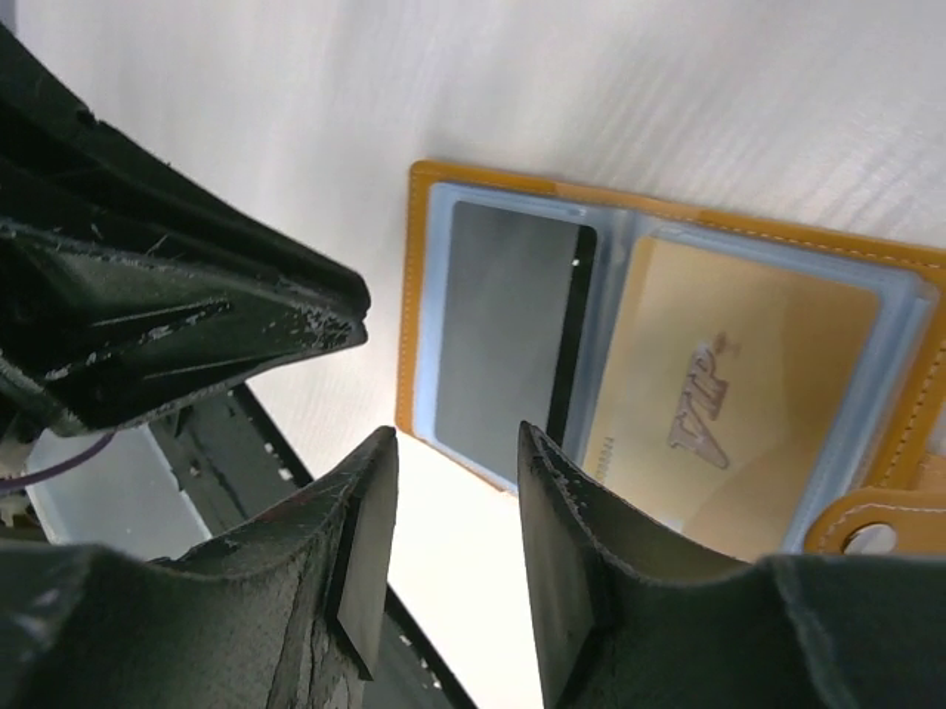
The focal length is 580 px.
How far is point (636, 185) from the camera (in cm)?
15.2
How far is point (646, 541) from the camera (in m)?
0.079
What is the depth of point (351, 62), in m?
0.214
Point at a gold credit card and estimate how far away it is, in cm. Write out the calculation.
Pixel: (733, 353)
Edges: (604, 373), (828, 429)
Size in pixels = √((828 − 604)² + (429 − 373)²) = 231 px
Real size ≈ 5.5 cm
Depth = focal length × real size / size in pixels = 580 × 5.5 / 231 = 13.8 cm
